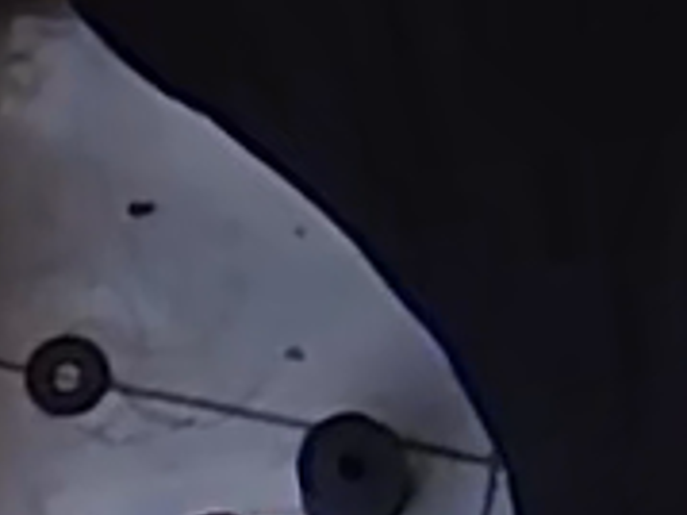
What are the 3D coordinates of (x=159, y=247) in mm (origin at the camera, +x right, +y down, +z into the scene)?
(-81, -4, 987)

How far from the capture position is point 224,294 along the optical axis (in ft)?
3.214

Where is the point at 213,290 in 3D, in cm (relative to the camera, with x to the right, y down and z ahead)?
(-5.7, 1.4, 98.0)

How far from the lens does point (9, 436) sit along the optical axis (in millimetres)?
962

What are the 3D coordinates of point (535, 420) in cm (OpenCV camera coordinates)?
(5.3, 4.5, 61.8)

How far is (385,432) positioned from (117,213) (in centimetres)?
16.1

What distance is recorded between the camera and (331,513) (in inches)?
36.93

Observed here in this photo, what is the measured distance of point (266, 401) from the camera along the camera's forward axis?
3.156ft

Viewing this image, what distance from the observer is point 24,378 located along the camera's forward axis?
38.22 inches

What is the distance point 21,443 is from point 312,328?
135 millimetres

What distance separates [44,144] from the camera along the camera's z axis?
0.999m

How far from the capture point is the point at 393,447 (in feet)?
3.076

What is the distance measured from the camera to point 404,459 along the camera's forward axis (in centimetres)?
94.5

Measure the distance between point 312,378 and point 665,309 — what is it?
0.353m

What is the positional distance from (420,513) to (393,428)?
0.038 m

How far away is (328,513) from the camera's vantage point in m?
0.937
